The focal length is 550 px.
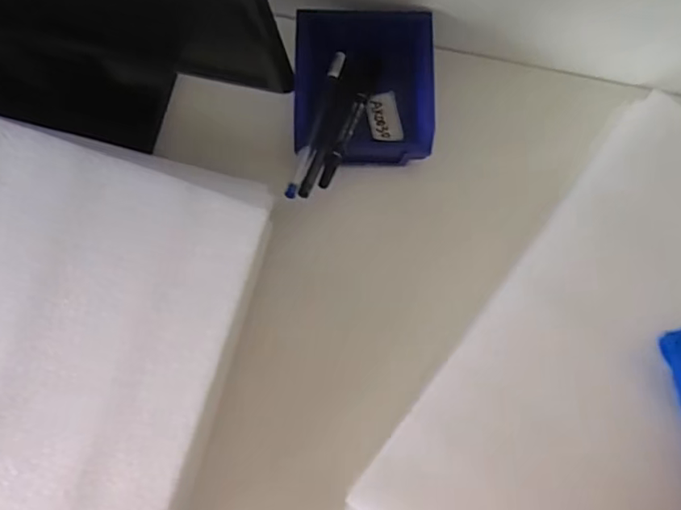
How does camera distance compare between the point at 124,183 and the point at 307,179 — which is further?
the point at 307,179

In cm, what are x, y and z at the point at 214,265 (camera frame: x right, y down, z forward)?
(-7.7, 0.6, 33.3)

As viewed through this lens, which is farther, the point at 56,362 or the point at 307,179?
the point at 307,179

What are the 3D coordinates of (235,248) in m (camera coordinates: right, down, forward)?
(-0.064, -0.004, 0.334)

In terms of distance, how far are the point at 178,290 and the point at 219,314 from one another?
1.13 inches

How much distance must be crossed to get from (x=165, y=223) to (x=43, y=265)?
79 mm

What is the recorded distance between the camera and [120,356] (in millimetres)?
331

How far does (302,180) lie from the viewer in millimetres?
388

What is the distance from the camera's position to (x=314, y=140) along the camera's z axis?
1.331 ft

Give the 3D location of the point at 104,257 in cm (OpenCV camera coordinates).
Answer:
(-14.4, 0.2, 33.5)

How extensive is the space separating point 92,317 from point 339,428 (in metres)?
0.22

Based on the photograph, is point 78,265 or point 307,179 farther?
point 307,179

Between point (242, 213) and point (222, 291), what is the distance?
0.162ft

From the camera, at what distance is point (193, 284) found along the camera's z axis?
13.07 inches

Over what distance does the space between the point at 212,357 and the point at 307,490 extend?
16.5 cm

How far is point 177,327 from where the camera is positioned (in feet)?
1.09

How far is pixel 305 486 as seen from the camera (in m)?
0.43

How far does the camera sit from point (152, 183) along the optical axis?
1.108 ft

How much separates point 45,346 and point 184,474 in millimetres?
114

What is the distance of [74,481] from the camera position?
325 millimetres

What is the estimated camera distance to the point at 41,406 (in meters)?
0.33
